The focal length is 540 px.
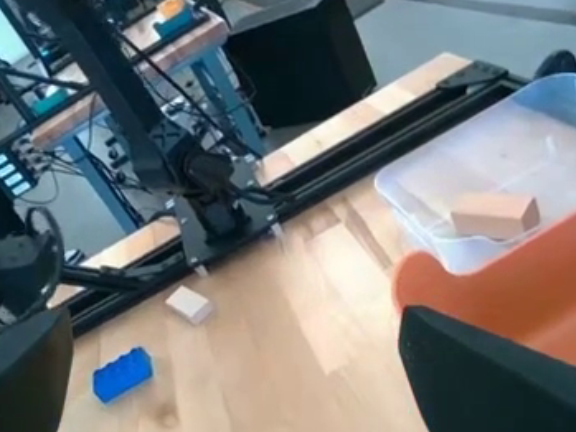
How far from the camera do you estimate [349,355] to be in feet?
1.541

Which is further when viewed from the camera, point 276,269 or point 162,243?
point 162,243

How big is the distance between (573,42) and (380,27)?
127.7 cm

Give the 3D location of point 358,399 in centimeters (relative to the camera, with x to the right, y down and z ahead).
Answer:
(5.4, 14.5, 43.2)

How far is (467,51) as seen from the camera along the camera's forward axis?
2.694m

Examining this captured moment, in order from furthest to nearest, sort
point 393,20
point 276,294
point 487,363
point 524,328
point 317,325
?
point 393,20 > point 276,294 > point 317,325 > point 524,328 > point 487,363

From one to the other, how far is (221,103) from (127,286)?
1.563m

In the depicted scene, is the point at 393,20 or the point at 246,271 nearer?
the point at 246,271

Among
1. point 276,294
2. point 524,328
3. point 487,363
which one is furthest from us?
point 276,294

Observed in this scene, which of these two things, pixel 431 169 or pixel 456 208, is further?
pixel 431 169

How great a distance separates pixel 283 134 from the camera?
263.7cm

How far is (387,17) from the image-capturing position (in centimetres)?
349.8

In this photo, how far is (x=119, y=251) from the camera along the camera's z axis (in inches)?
30.94

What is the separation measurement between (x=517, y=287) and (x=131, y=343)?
1.354 ft

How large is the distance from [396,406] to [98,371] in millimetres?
320

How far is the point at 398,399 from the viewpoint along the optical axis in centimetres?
41.9

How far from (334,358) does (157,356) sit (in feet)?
0.680

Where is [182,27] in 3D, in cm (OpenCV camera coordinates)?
(-37.0, -65.6, 184.2)

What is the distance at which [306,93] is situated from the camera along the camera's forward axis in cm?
254.3

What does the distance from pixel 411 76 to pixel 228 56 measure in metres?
1.905

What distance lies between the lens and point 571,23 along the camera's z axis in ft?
8.157

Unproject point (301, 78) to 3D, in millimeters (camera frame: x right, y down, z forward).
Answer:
(47, -625, 2504)

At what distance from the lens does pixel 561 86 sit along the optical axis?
52.9 centimetres
